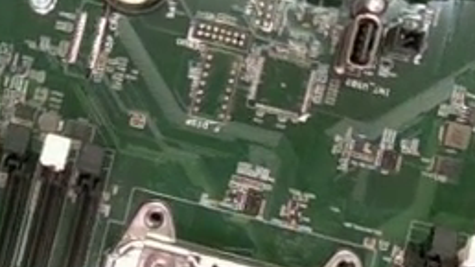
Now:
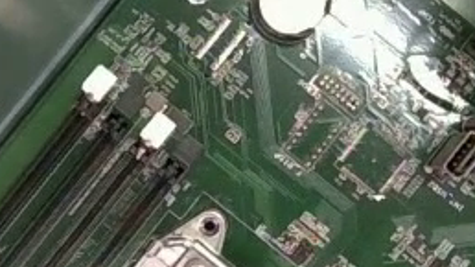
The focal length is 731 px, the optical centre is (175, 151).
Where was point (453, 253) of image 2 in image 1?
[399, 138]
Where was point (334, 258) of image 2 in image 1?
[286, 195]
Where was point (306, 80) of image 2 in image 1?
[183, 37]
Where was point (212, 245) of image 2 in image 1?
[164, 235]
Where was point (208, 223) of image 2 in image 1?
[152, 215]
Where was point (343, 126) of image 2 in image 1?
[239, 64]
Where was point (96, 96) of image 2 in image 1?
out of view
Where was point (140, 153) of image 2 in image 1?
[52, 180]
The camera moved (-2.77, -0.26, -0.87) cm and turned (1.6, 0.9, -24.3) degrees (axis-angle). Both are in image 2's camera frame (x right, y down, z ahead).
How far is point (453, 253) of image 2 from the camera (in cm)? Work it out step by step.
In image 1: (399, 138)
Lens distortion: small
With the camera's turn undone = (399, 138) rotated by (-1.6, -0.9, 24.3) degrees = (369, 248)
Shift in x = 369 - 453 = -84 px
Pixels from centre = 369 - 175 = 194 px
Depth = (focal length * move right - pixels from centre * move ahead) / shift = (731 * (-2.77) - 194 * (-0.87)) / (-84) = (-2024.87 - (-168.78)) / (-84) = -1856.09 / (-84) = 22.1 cm
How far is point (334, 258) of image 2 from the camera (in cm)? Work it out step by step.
In image 1: (286, 195)
Lens distortion: small
With the camera's turn undone = (286, 195) rotated by (-1.6, -0.9, 24.3) degrees = (243, 254)
Shift in x = 243 - 334 = -91 px
Pixels from centre = 243 - 175 = 68 px
Depth = (focal length * move right - pixels from centre * move ahead) / shift = (731 * (-2.77) - 68 * (-0.87)) / (-91) = (-2024.87 - (-59.16)) / (-91) = -1965.71 / (-91) = 21.6 cm
